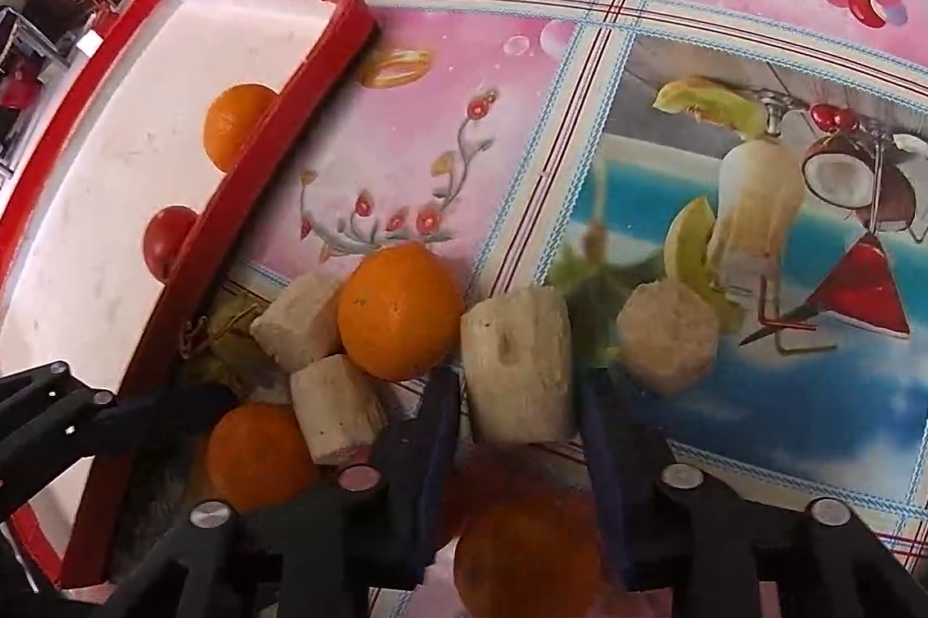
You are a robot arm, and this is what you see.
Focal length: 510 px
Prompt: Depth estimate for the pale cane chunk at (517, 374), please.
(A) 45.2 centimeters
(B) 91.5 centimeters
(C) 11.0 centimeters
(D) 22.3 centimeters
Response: C

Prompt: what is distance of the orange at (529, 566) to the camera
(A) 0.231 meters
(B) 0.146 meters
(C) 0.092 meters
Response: C

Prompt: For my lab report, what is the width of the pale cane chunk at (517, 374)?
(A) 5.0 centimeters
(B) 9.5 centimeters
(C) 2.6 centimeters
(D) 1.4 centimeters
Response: C

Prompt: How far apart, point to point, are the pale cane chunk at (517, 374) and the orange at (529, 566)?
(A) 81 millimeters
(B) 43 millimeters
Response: B

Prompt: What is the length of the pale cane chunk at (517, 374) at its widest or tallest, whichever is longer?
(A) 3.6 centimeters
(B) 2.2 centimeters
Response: A

